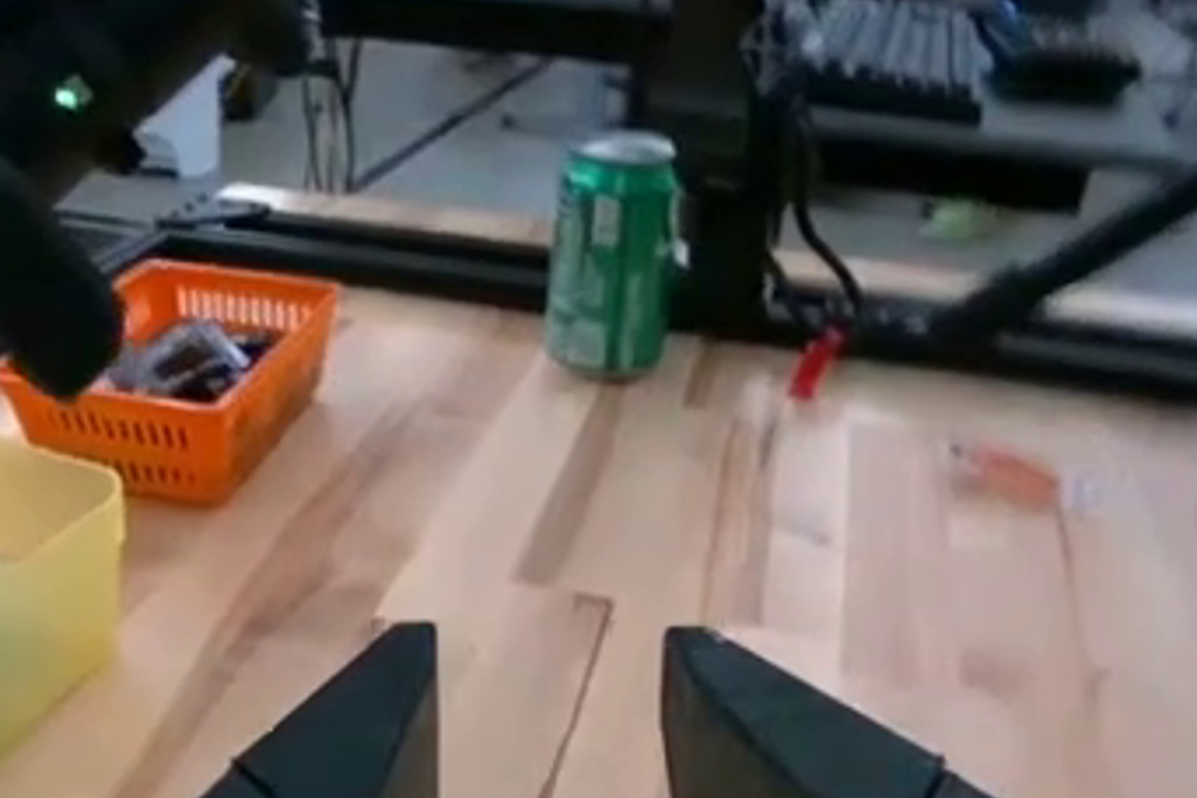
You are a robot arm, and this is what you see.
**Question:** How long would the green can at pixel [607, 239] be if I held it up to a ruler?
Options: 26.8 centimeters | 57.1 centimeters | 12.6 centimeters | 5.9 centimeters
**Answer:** 12.6 centimeters

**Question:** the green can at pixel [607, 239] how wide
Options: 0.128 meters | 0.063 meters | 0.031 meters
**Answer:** 0.063 meters

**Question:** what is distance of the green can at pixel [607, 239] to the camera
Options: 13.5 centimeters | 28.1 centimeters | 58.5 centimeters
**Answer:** 58.5 centimeters

